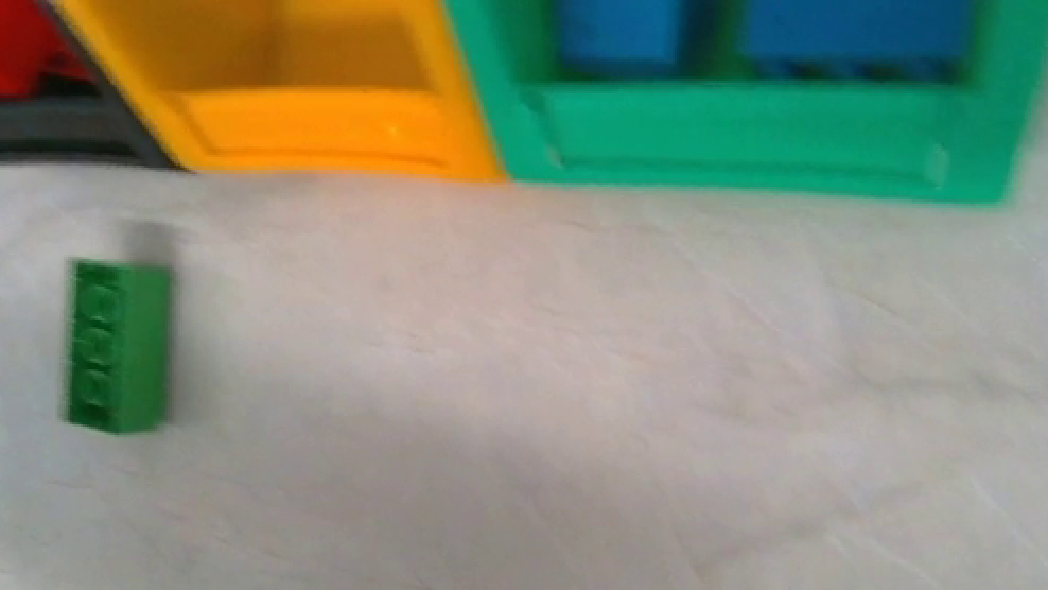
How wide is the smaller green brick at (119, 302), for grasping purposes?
about 0.037 meters
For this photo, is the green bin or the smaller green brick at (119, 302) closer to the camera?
the green bin
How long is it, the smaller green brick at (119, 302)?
about 0.063 meters
